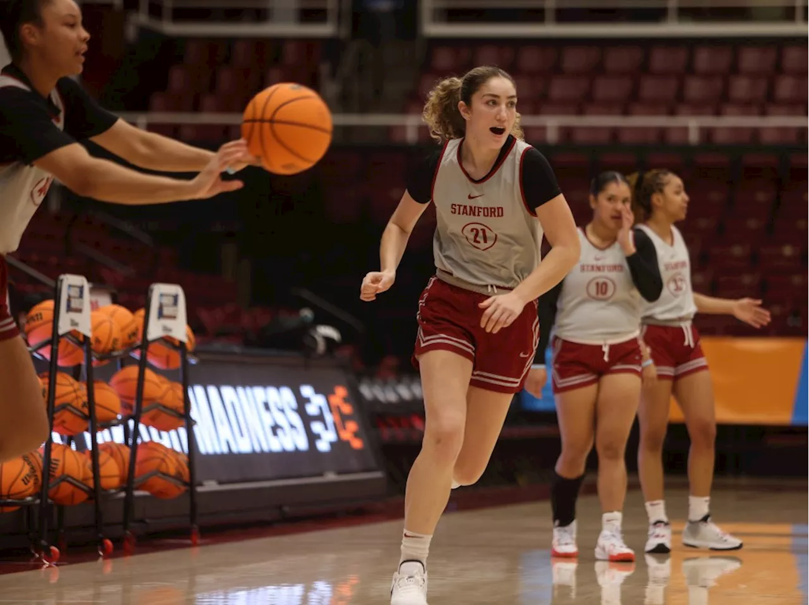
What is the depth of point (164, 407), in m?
13.232
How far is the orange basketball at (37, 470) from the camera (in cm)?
1170.2
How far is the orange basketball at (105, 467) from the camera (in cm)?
1257.9
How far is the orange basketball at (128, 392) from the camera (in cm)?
1328.0
